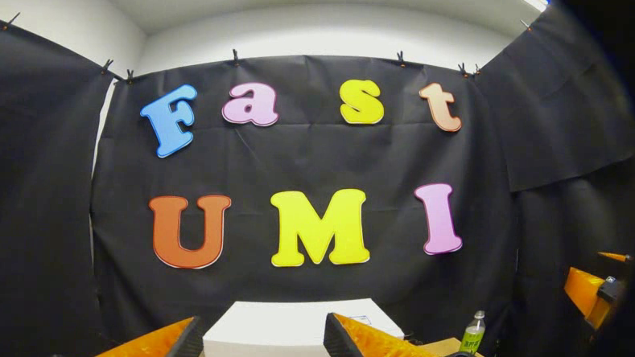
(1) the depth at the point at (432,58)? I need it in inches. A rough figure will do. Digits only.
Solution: 49
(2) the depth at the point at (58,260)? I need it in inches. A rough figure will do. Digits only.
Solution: 19
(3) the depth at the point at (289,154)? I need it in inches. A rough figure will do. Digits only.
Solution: 36
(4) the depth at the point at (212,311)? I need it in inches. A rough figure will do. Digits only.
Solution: 28
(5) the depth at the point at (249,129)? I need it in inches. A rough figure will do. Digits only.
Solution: 37
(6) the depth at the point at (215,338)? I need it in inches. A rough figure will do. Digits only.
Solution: 15
